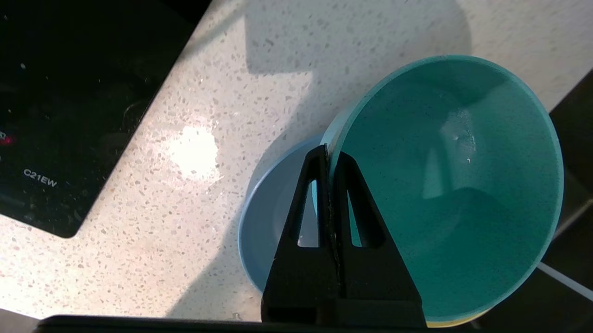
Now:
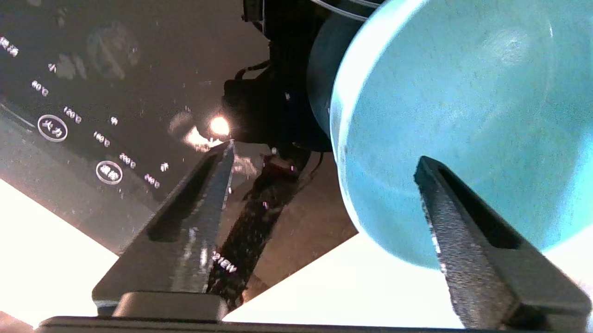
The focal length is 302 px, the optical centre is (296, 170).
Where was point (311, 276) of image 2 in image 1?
[113, 180]
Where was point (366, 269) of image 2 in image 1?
[156, 163]
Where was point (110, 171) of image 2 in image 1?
out of view
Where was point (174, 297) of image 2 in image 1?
on the gripper
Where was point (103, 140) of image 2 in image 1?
out of view
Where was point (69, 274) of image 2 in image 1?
out of view
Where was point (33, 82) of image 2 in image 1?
out of view
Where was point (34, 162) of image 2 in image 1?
out of view
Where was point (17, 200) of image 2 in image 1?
out of view
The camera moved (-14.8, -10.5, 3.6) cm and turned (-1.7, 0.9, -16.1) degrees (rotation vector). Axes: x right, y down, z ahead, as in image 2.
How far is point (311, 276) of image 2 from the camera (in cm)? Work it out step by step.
In image 1: (113, 180)
Lens distortion: small
Without the rotation = (113, 180) rotated by (1.7, -0.9, 16.1) degrees = (112, 119)
Parallax in x = 112 − 311 = -199 px
Pixels from centre = 112 − 296 = -184 px
Depth = (focal length × move right − pixels from centre × move ahead) ÷ parallax = (302 × (-14.8) − (-184) × 3.6) ÷ (-199) = (-4469.6 − (-662.4)) ÷ (-199) = -3807.2 ÷ (-199) = 19.1 cm
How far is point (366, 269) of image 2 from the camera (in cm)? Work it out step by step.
In image 1: (156, 163)
Lens distortion: small
Without the rotation = (156, 163) rotated by (1.7, -0.9, 16.1) degrees = (159, 114)
Parallax in x = 159 − 366 = -207 px
Pixels from centre = 159 − 296 = -137 px
Depth = (focal length × move right − pixels from centre × move ahead) ÷ parallax = (302 × (-14.8) − (-137) × 3.6) ÷ (-207) = (-4469.6 − (-493.2)) ÷ (-207) = -3976.4 ÷ (-207) = 19.2 cm
